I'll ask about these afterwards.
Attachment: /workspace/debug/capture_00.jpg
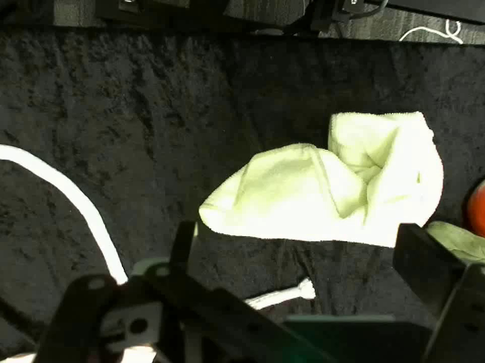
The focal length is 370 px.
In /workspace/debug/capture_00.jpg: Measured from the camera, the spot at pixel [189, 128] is 0.372m away.
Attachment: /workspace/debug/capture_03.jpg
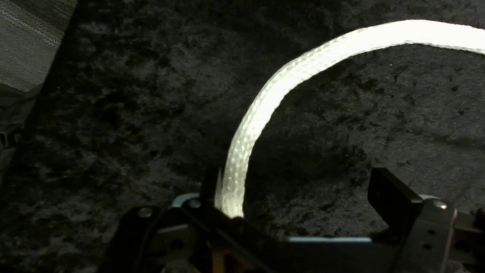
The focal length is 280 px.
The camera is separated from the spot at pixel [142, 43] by 0.155m.
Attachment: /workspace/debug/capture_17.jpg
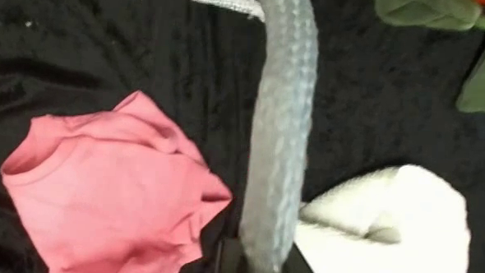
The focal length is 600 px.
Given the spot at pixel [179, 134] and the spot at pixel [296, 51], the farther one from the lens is the spot at pixel [179, 134].
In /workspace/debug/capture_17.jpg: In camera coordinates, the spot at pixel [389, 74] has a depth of 0.558m.
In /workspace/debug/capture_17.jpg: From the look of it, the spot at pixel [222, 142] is 0.571m from the camera.
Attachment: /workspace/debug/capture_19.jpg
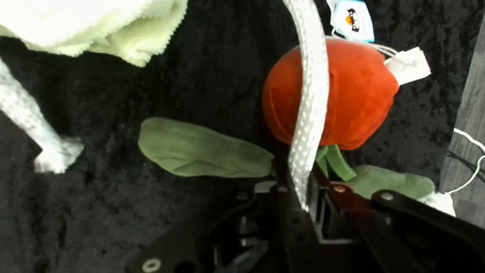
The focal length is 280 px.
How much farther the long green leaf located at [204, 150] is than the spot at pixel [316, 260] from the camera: 0.107m.
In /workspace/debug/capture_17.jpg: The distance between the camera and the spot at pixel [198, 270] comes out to 0.639m.
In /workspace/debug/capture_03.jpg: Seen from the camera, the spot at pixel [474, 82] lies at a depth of 0.186m.
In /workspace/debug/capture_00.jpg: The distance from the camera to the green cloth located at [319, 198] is 0.340m.
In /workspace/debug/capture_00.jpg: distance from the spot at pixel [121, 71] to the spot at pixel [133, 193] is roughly 0.122m
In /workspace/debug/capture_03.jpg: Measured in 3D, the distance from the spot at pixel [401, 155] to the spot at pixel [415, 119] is 0.026m.
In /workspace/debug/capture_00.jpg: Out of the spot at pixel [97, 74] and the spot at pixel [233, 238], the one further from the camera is the spot at pixel [233, 238].
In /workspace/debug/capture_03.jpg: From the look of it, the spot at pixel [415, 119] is 0.186m from the camera.
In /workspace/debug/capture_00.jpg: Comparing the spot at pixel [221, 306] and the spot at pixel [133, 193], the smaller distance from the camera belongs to the spot at pixel [221, 306].
